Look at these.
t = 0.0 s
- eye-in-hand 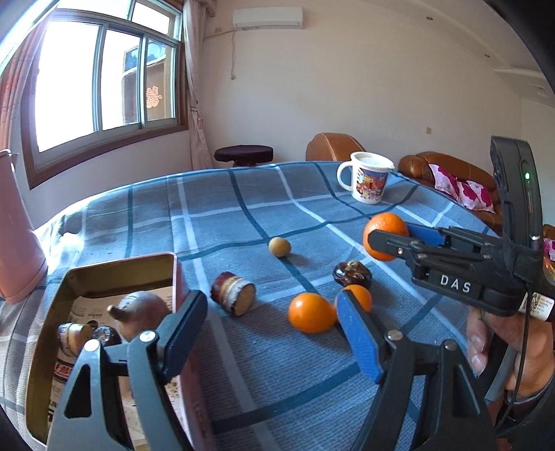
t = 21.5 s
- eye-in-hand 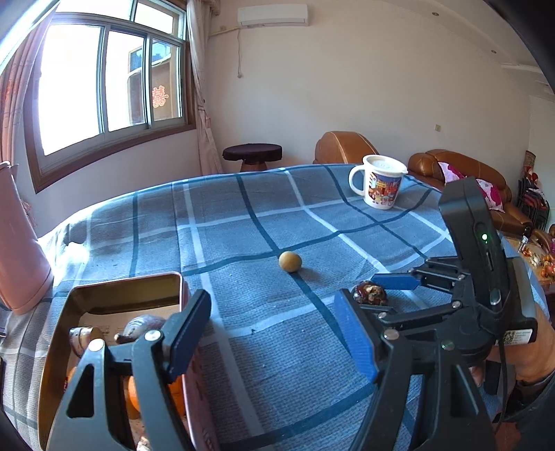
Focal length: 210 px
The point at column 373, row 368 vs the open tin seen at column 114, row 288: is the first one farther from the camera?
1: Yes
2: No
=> 2
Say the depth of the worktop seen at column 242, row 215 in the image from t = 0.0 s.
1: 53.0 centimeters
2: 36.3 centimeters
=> 2
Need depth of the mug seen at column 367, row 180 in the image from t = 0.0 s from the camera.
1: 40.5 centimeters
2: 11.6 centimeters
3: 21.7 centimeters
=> 1
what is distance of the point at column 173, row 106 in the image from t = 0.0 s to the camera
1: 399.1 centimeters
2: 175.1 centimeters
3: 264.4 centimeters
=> 2
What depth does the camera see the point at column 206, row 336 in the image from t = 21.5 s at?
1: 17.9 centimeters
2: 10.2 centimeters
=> 1
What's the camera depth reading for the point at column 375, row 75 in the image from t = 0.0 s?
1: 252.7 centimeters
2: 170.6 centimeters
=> 2
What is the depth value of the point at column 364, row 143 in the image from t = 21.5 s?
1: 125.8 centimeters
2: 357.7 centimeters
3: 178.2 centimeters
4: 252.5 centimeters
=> 1
